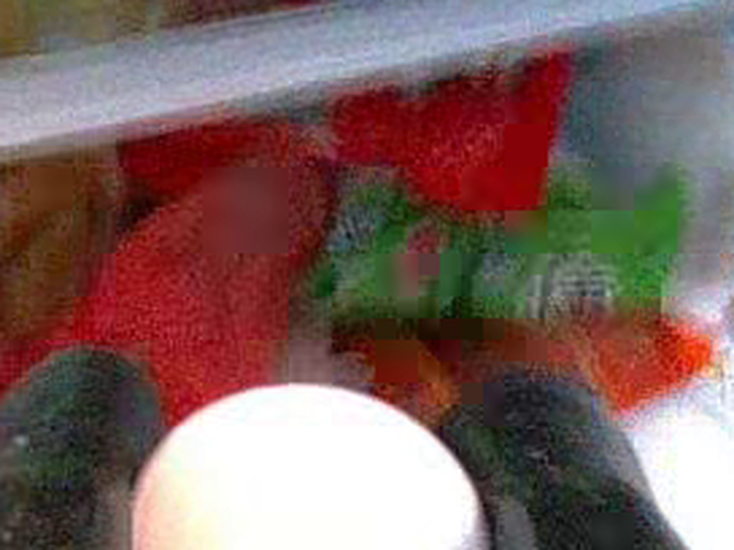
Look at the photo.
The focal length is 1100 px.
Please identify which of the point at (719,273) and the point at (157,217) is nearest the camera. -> the point at (157,217)
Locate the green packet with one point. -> (505,257)
